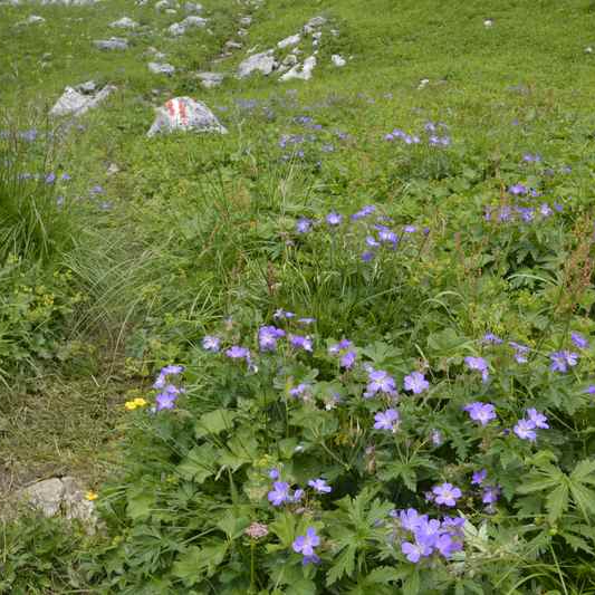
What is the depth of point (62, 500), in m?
2.862
